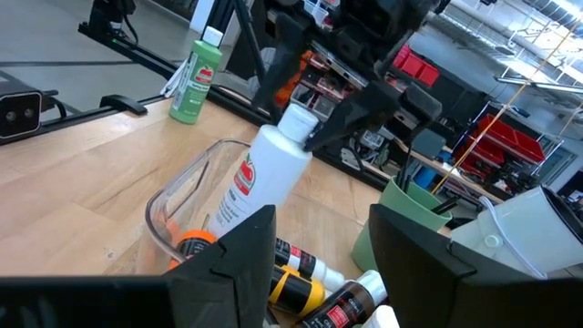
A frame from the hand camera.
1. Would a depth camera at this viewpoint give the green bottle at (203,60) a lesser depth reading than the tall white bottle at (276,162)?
no
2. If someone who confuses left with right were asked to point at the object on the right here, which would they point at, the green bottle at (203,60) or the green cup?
the green bottle
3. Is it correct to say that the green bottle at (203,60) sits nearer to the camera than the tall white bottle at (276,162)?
no
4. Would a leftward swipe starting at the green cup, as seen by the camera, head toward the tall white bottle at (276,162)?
yes
